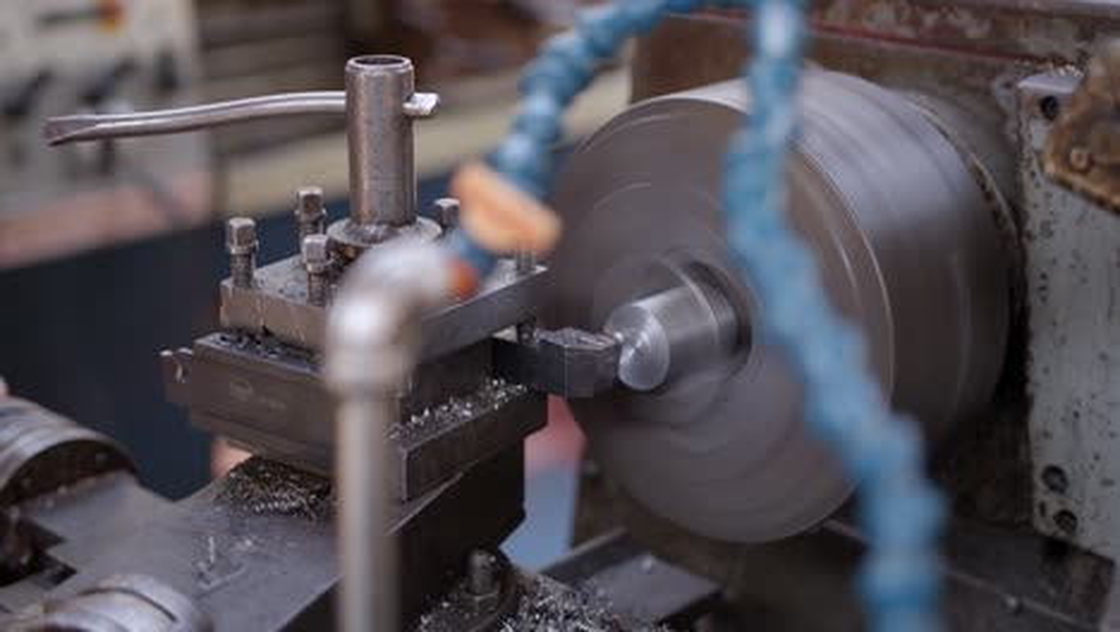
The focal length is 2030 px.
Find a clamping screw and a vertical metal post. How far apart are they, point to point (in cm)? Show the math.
Clamping screw: at (317, 269), depth ≈ 95.8 cm
Vertical metal post: at (381, 142), depth ≈ 95.3 cm
Difference across the image ≈ 6.7 cm
Depth difference = 95.8 - 95.3 = 0.5 cm
Straight-line distance = √(difference across the image² + depth difference²) = √(6.7² + 0.5²) = 6.7 cm
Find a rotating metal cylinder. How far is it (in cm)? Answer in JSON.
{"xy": [862, 254], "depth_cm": 98.8}
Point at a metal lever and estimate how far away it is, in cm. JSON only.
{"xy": [369, 142], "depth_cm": 95.4}
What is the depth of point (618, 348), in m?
1.026
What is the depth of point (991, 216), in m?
1.075
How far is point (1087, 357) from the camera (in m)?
1.046
